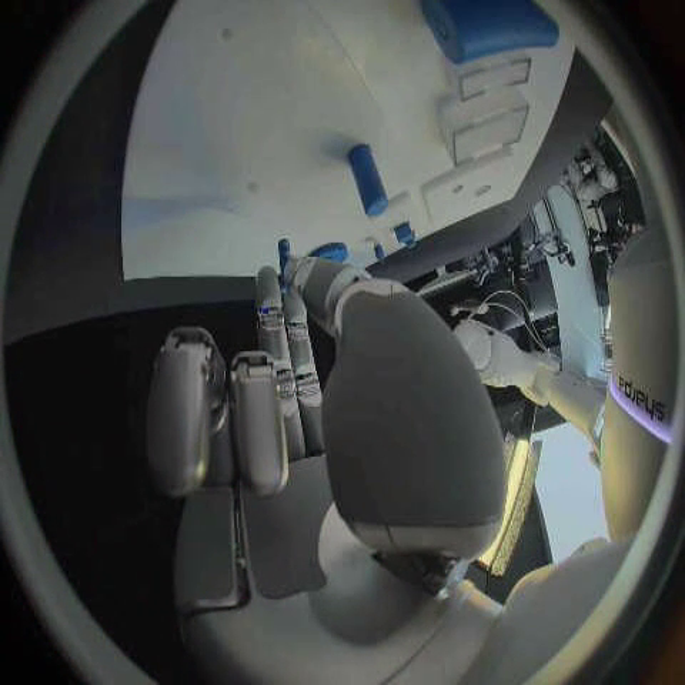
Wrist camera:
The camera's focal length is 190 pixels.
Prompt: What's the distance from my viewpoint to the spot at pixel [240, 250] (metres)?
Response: 0.180 m.

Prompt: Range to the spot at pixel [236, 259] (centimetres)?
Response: 19.1 cm.

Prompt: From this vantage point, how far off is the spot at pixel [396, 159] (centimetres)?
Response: 12.6 cm.

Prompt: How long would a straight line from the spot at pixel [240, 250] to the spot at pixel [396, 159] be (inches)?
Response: 6.5 in.

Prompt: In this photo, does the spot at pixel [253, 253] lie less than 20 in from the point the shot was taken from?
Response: Yes.

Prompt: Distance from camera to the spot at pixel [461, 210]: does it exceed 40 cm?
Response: No.

